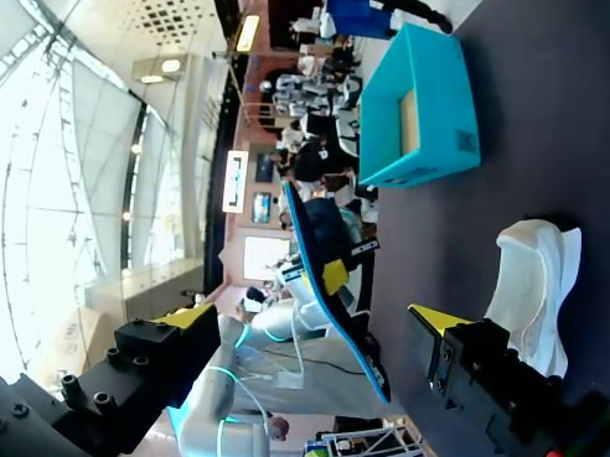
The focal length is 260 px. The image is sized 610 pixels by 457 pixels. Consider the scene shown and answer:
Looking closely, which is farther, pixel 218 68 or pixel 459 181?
pixel 218 68

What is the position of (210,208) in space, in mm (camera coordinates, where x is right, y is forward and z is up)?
(-2779, 7294, 558)

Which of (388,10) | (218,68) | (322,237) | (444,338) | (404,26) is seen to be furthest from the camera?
(218,68)

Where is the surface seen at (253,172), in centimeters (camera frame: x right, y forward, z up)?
(-148.8, 731.5, 159.6)

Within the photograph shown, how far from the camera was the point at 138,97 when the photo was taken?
4628 millimetres

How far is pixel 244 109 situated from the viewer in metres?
6.95

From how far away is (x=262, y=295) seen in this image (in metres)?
3.22

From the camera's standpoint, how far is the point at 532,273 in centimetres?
20.7

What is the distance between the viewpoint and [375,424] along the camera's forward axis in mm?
2094

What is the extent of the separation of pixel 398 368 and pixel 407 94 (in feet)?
2.74

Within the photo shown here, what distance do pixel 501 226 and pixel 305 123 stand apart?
12.637 feet

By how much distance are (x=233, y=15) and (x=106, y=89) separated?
3.73 meters

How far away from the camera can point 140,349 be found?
64 mm

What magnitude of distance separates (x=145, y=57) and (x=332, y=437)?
24.793 feet

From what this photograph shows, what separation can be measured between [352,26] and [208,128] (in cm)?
559.4

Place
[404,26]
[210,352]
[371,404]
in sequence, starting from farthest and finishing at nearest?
1. [371,404]
2. [404,26]
3. [210,352]

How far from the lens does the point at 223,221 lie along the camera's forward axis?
7382 mm

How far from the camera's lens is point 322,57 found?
168.38 inches

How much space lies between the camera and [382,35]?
7.916 ft

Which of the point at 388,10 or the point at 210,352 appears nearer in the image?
the point at 210,352

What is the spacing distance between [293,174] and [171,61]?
217.24 inches

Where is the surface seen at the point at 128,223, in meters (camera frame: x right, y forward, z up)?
(-3.981, 4.917, 0.056)

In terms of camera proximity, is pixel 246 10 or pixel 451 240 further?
pixel 246 10
